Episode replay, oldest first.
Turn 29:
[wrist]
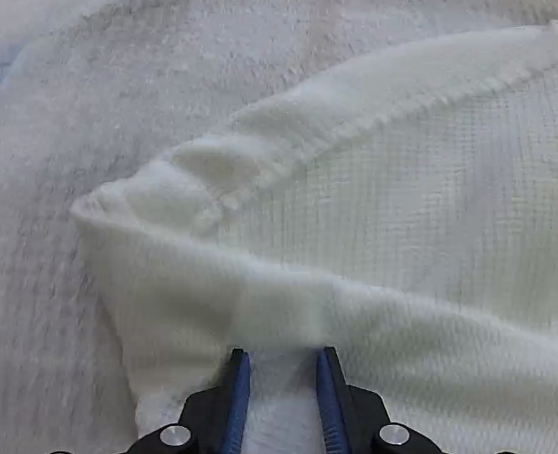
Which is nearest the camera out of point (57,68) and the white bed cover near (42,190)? The white bed cover near (42,190).
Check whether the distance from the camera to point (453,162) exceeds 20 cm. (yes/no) No.
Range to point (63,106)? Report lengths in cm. 15 cm.
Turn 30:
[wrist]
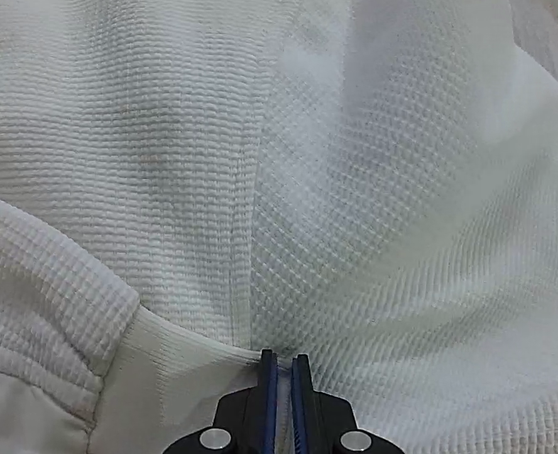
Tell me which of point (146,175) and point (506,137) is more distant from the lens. Point (506,137).
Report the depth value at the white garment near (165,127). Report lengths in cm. 12 cm.
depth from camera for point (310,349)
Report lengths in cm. 11 cm.
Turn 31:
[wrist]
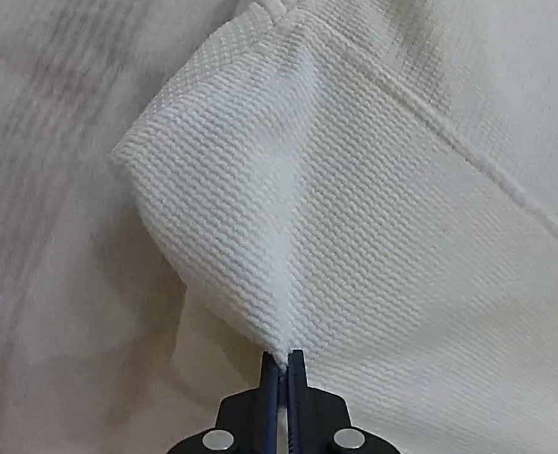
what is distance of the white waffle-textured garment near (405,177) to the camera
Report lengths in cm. 17 cm.
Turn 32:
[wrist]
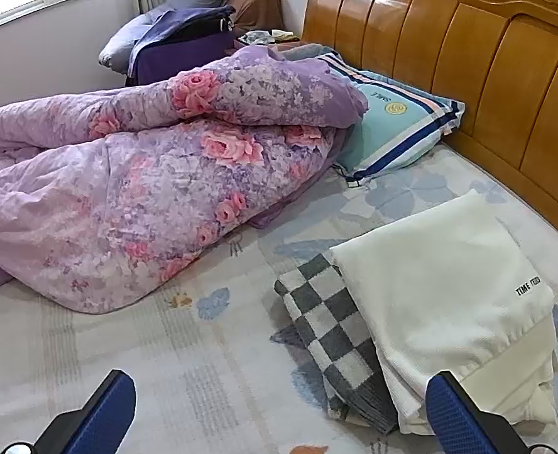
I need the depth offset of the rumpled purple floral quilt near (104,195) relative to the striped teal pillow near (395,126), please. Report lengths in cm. -25 cm.
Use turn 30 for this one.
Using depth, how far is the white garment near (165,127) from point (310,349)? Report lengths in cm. 8 cm.
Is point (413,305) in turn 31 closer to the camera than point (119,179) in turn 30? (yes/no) No.
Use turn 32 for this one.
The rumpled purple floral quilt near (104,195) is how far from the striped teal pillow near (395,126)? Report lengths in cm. 73 cm.
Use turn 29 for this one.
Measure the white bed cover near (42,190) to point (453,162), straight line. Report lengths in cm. 16 cm.
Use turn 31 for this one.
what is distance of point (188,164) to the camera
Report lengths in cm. 14 cm.
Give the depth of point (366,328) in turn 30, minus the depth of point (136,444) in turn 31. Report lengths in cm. -6 cm.
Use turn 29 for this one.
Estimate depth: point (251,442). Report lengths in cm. 10 cm.
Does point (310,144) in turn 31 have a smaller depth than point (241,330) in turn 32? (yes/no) Yes.
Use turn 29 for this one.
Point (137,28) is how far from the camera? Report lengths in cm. 16 cm.
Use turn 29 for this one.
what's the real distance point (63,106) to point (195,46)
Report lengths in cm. 7 cm.
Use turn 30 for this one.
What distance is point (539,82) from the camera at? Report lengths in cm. 16 cm.
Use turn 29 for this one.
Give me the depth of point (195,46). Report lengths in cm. 15 cm.
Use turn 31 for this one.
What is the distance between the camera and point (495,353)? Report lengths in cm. 19 cm.
